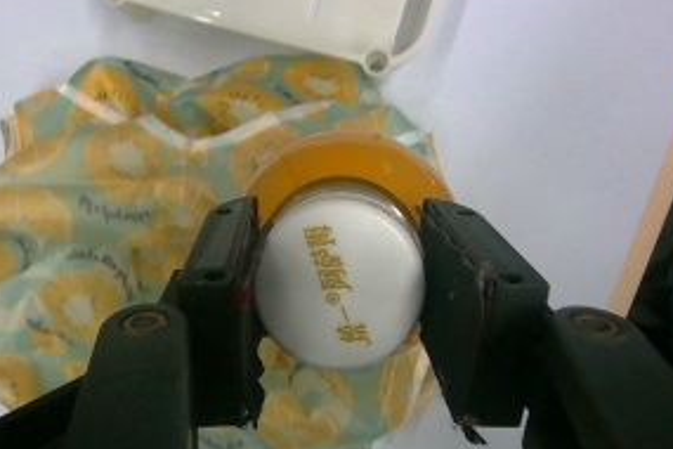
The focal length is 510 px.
Measured against the bottle, the fruit-print cloth located at (140, 145) falls to the left in the image.
the depth move for the fruit-print cloth located at (140, 145) to reach the bottle, relative to the camera, is closer
To place the fruit-print cloth located at (140, 145) at the white cap located at (338, 277), the robot would have to move it horizontally to the right in the image.
Pushing the white cap located at (338, 277) to the fruit-print cloth located at (140, 145) moves it, in depth from the camera, farther
For the bottle versus the white cap located at (338, 277) in the camera frame, the vertical direction is up.
